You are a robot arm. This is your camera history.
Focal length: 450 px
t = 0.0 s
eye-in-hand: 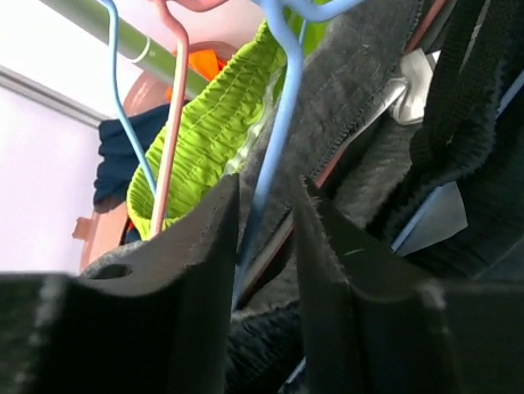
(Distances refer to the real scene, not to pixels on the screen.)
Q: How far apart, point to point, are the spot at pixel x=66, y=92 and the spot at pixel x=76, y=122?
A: Roughly 10 cm.
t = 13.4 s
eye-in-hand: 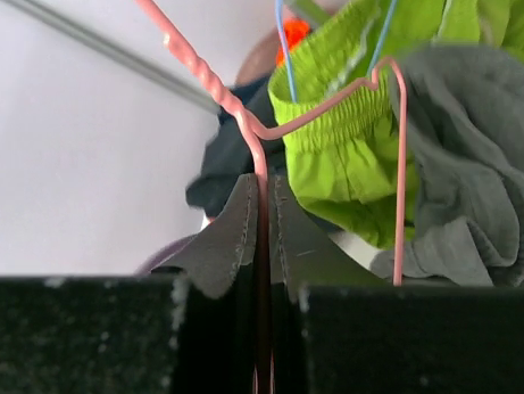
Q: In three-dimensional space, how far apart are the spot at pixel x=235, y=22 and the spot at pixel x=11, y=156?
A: Roughly 49 cm.
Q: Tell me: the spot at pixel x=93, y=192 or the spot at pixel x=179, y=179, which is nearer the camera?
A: The spot at pixel x=93, y=192.
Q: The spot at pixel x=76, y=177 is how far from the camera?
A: Roughly 92 cm.
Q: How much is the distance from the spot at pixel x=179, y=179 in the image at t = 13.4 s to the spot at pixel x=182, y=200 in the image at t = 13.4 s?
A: Roughly 5 cm.
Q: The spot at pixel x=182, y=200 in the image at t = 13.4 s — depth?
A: Roughly 108 cm.
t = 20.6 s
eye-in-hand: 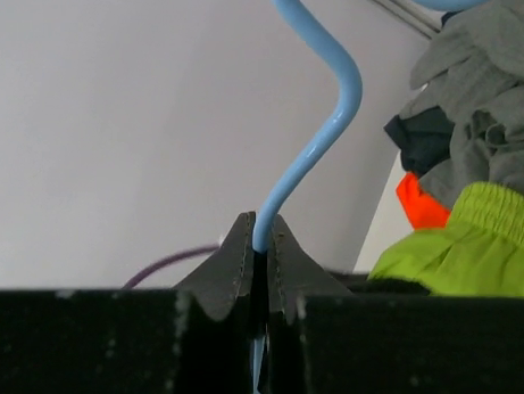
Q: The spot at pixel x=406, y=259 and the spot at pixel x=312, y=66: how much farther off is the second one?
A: Roughly 48 cm.
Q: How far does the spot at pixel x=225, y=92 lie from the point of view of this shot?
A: Roughly 81 cm.
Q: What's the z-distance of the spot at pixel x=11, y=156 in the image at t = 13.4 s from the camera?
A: Roughly 84 cm.
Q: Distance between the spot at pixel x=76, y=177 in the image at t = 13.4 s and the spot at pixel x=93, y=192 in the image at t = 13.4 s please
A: Roughly 5 cm.
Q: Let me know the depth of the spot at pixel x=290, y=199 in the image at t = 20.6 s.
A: Roughly 89 cm.
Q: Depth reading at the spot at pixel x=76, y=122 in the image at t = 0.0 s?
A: Roughly 84 cm.
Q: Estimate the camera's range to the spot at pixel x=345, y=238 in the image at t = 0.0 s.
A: Roughly 10 cm.
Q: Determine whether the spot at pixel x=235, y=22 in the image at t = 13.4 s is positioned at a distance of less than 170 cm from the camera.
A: Yes.
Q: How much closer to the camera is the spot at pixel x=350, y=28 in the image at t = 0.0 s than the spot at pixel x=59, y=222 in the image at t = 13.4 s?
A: 70 cm.
